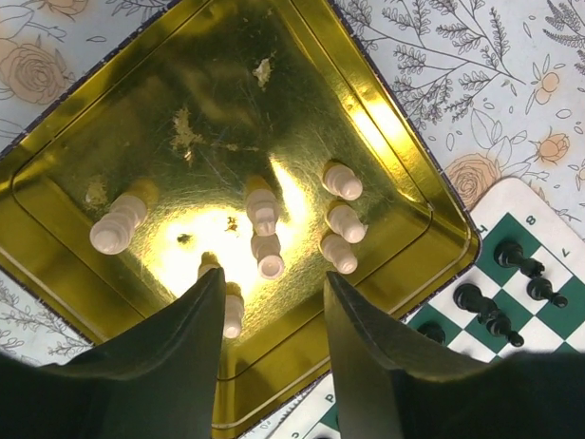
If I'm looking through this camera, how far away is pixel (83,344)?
about 9.2 inches
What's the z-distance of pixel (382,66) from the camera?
about 8.5 inches
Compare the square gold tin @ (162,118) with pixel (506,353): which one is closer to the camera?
the square gold tin @ (162,118)
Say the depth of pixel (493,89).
about 9.0 inches
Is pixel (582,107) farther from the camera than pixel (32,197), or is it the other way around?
pixel (582,107)
